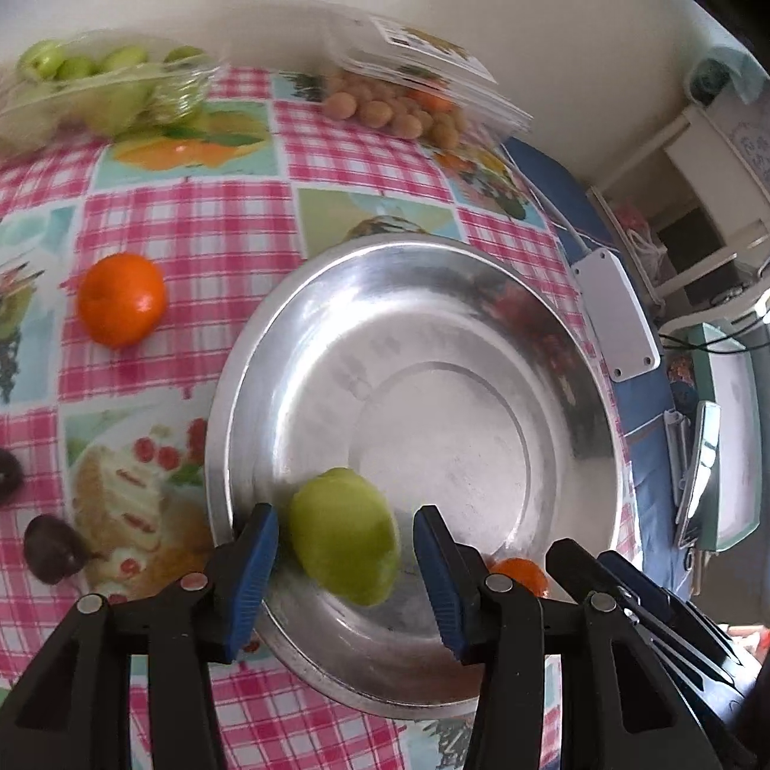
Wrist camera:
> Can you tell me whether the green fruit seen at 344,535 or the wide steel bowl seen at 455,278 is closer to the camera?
The green fruit, by the look of it.
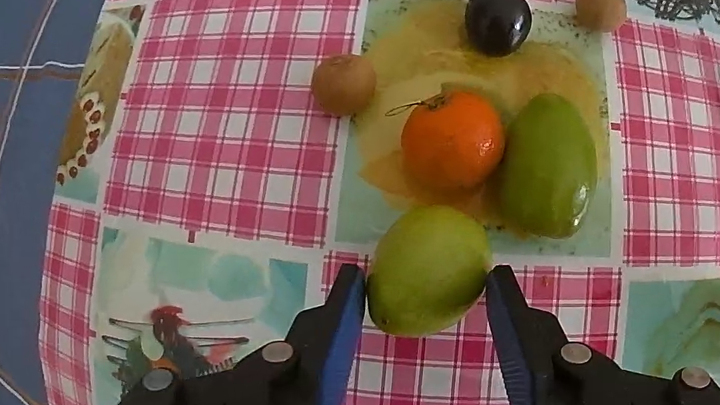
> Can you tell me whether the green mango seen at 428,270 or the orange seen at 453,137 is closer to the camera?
The green mango, by the look of it.
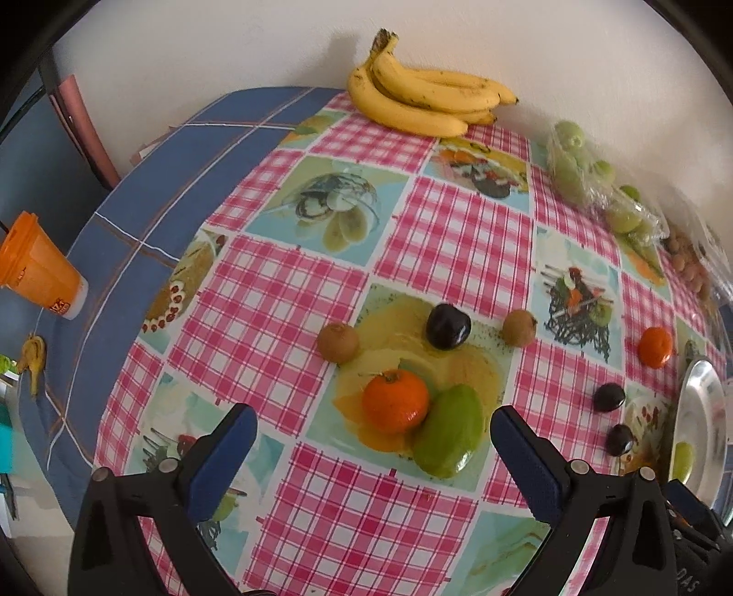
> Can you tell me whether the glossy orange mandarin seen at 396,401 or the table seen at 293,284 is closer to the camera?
The glossy orange mandarin, by the look of it.
